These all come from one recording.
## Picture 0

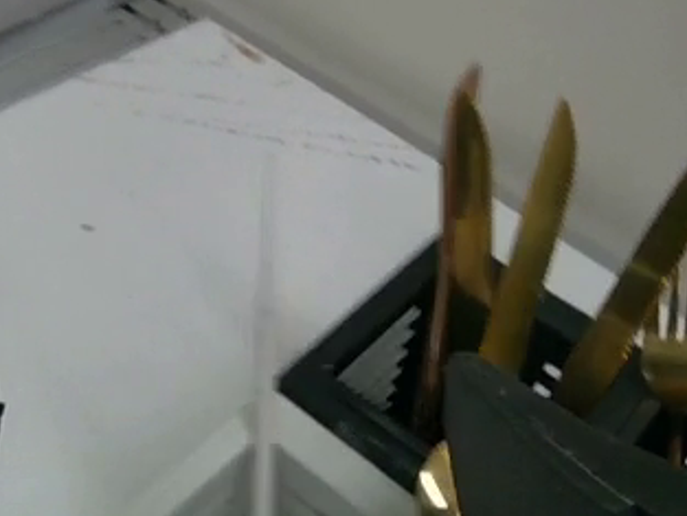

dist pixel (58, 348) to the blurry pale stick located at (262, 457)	21 centimetres
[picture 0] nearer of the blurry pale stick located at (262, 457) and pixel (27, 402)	the blurry pale stick located at (262, 457)
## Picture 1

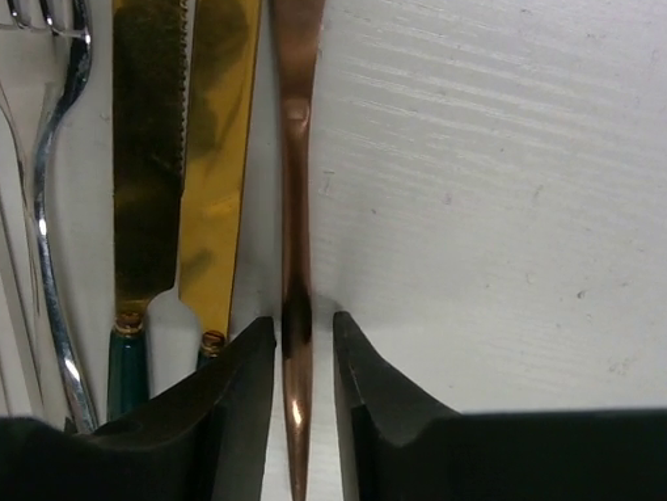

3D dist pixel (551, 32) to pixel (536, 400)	11 centimetres
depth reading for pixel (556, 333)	16 centimetres
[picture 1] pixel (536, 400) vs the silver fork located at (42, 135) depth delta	5 centimetres
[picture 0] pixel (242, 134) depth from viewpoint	58 centimetres
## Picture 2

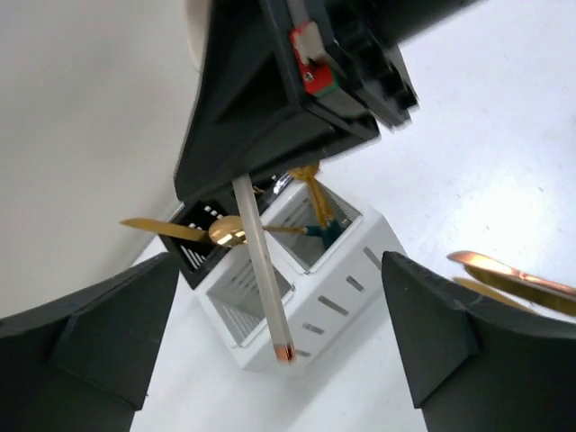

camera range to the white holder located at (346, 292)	35 centimetres
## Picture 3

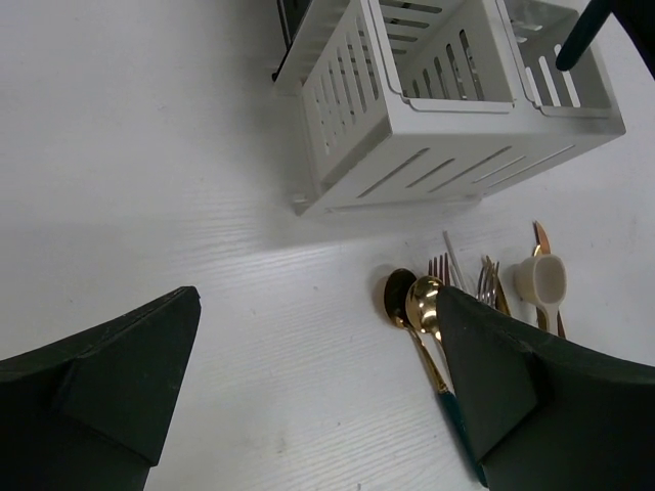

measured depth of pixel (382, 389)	30 centimetres
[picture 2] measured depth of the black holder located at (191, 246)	46 centimetres
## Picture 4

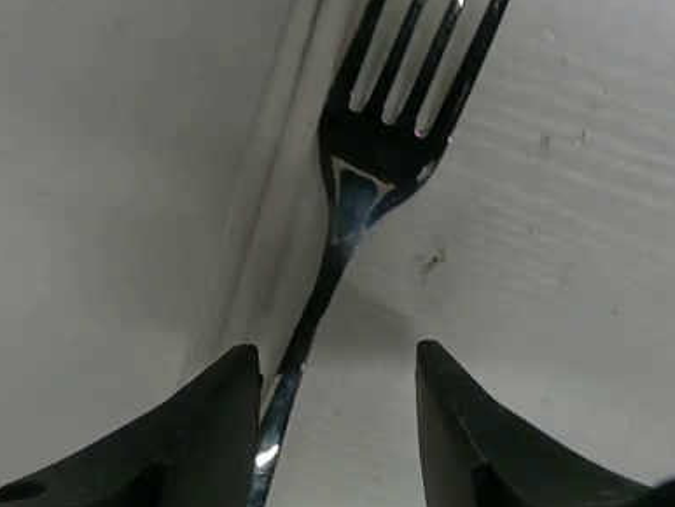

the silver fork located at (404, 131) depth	14 centimetres
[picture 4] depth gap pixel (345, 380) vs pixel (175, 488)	8 centimetres
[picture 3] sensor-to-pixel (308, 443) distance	27 centimetres
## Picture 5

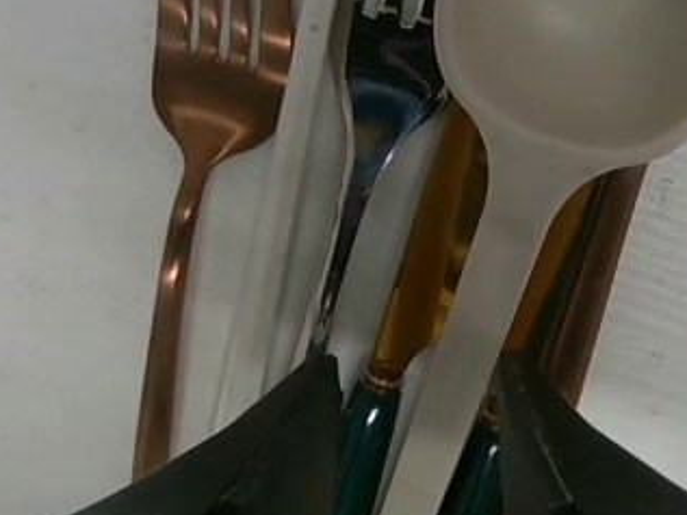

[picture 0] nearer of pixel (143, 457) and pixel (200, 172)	pixel (143, 457)
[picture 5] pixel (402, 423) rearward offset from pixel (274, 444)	8 centimetres
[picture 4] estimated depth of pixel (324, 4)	13 centimetres
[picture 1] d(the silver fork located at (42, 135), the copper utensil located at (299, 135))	6 centimetres
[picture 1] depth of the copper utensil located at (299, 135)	12 centimetres
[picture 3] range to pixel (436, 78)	27 centimetres
